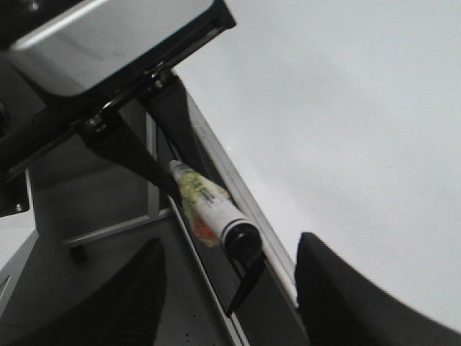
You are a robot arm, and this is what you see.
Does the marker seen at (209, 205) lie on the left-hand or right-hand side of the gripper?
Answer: left
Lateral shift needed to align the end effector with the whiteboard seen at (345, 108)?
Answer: right by 11.8 centimeters
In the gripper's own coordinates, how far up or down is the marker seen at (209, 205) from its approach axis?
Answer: up by 0.3 centimeters
